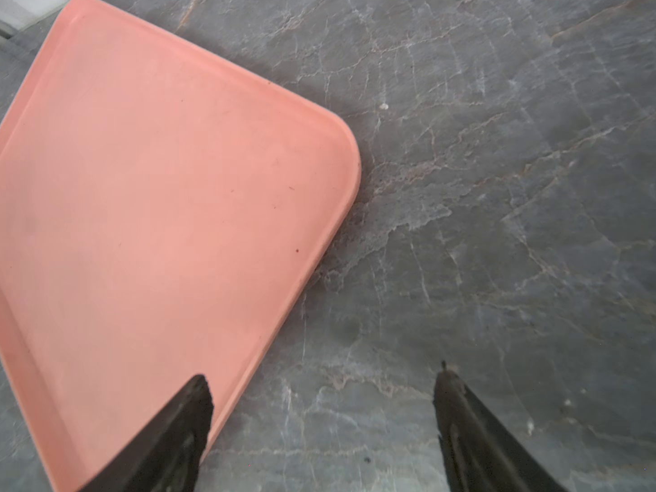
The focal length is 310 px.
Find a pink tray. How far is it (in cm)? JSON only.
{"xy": [157, 192], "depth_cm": 22.0}
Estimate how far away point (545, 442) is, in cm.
11.2
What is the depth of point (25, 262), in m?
0.28
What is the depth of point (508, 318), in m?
0.12
